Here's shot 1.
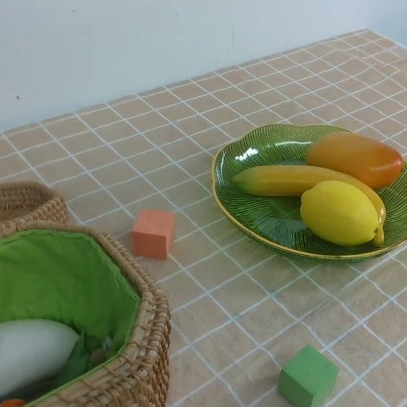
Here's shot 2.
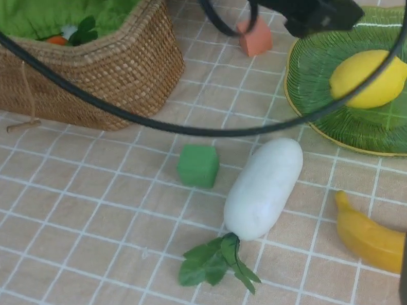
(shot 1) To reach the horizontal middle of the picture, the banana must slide left.
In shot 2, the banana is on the right.
